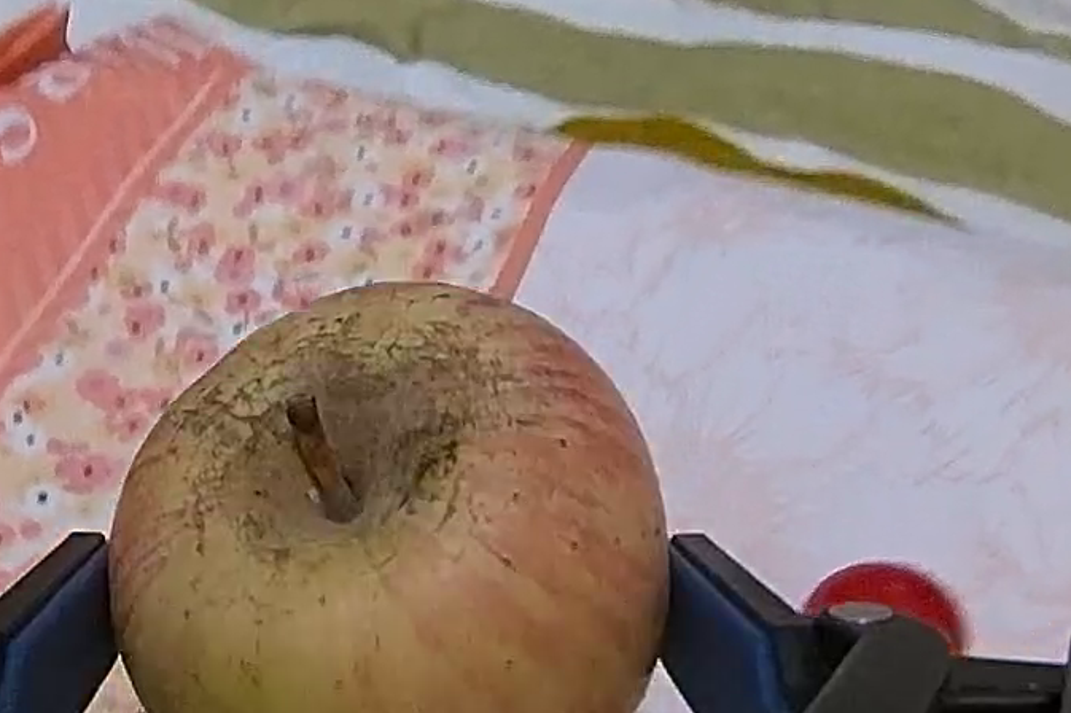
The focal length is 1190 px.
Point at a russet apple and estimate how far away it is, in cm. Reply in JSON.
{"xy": [392, 561], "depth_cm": 11.1}
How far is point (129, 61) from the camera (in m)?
0.367
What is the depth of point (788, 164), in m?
0.575
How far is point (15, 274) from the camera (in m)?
0.308
